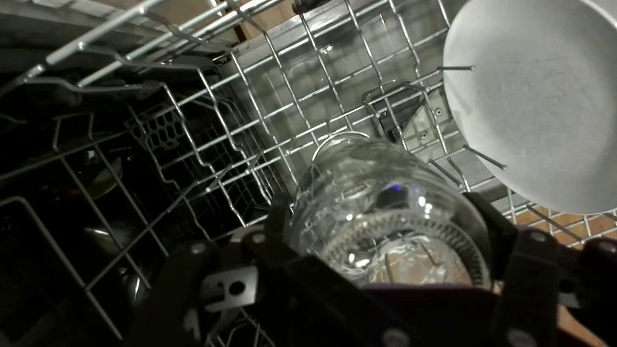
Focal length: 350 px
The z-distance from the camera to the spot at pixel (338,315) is 7.7 centimetres.
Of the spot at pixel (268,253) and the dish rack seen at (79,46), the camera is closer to the spot at pixel (268,253).
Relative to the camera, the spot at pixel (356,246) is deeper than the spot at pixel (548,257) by 4.1 centimetres.
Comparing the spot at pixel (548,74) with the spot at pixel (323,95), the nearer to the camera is the spot at pixel (548,74).
